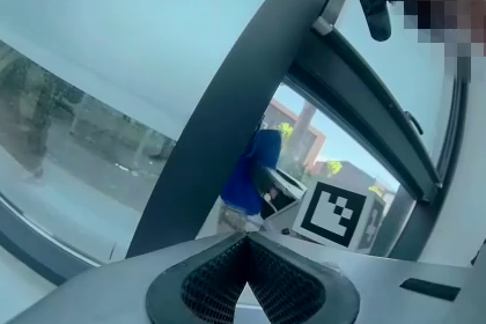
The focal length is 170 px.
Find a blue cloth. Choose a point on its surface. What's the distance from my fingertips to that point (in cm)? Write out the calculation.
Where the fingertips would meet: pixel (254, 226), depth: about 11.0 cm
Blue cloth: pixel (240, 192), depth: about 28.1 cm
Ahead = object depth - fingertip depth = 28.1 - 11.0 = 17.1 cm
Right of the fingertips: about -1.2 cm
Down from the fingertips: about 2.3 cm
Distance = sqrt(ahead^2 + right^2 + down^2) = sqrt(17.1^2 + (-1.2)^2 + 2.3^2) = 17.3 cm
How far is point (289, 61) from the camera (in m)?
0.22
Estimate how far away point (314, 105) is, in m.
0.38
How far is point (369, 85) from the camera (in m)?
0.32
